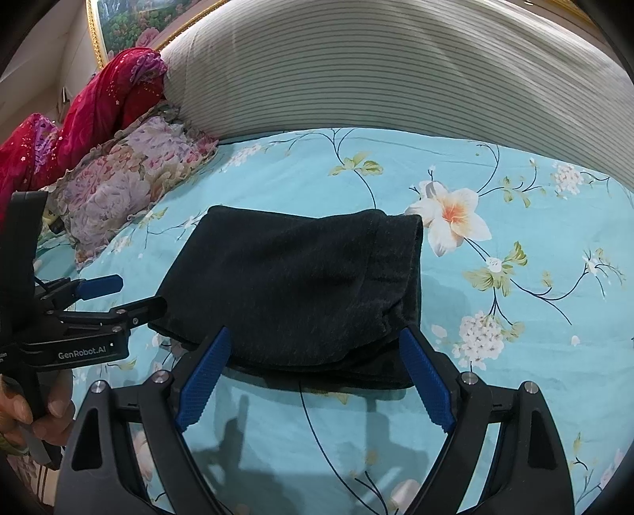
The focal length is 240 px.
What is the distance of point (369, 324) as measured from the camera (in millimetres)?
124

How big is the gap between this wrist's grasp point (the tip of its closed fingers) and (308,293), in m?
0.040

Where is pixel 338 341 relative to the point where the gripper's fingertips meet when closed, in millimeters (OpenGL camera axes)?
(13, -9, -6)

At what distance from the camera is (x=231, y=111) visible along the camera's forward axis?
1.425 feet

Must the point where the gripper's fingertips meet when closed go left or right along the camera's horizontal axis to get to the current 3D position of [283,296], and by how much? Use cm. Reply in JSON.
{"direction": "left", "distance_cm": 2.2}

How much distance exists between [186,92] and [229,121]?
15.4 cm

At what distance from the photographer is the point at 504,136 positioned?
0.845 ft

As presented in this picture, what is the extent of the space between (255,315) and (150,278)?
23.5cm

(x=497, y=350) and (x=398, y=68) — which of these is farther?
(x=398, y=68)

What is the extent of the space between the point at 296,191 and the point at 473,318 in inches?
10.42

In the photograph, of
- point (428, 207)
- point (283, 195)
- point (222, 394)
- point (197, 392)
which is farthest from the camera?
point (283, 195)

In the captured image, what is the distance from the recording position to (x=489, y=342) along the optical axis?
0.155m

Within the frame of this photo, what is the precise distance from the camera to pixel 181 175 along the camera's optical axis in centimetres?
47.1

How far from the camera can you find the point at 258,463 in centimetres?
13.3

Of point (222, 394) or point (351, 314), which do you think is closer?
point (351, 314)

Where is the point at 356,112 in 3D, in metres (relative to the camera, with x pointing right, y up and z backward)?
(0.070, 0.251, -0.349)

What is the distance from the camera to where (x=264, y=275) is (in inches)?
7.30

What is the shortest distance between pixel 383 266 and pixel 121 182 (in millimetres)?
553

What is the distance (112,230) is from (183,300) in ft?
1.293

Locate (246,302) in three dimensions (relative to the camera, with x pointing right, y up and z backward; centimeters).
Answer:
(-5.0, -3.0, -17.5)

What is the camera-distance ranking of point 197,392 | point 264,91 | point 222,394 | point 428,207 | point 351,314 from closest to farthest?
point 197,392, point 351,314, point 222,394, point 428,207, point 264,91

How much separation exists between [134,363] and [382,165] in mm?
401

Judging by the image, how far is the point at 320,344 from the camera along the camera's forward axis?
14.1 cm

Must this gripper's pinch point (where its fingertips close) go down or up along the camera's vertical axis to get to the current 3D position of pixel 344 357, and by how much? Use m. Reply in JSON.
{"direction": "down", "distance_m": 0.020}

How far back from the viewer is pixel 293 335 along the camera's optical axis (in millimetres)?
152

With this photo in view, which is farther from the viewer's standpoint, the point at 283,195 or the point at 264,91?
the point at 264,91

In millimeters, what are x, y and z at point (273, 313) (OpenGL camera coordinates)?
(-28, -36, -165)
